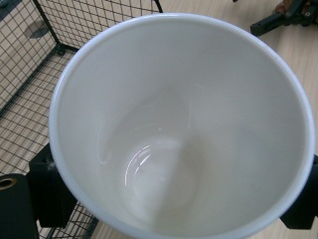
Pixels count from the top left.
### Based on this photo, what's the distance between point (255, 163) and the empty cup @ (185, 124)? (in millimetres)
40 mm

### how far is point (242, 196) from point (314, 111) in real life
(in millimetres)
317 mm

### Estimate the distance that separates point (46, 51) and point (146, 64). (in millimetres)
364 mm

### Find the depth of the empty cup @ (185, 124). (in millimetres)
102 mm

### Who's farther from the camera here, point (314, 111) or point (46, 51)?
point (46, 51)

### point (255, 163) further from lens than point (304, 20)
nope

